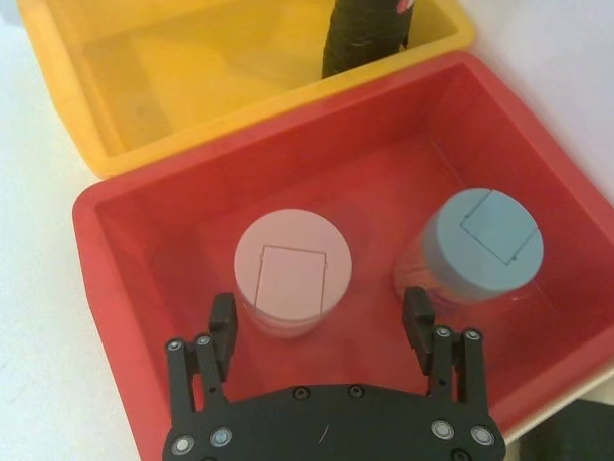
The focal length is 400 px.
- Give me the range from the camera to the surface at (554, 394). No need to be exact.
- The depth is 160 mm.
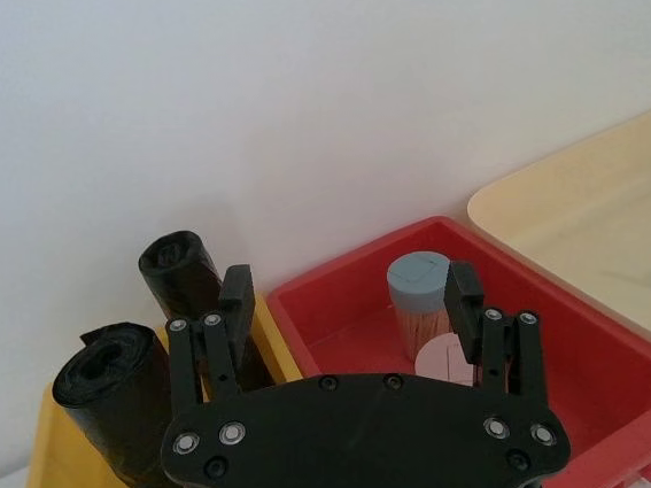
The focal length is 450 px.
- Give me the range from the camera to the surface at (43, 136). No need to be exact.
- The depth is 286 mm.
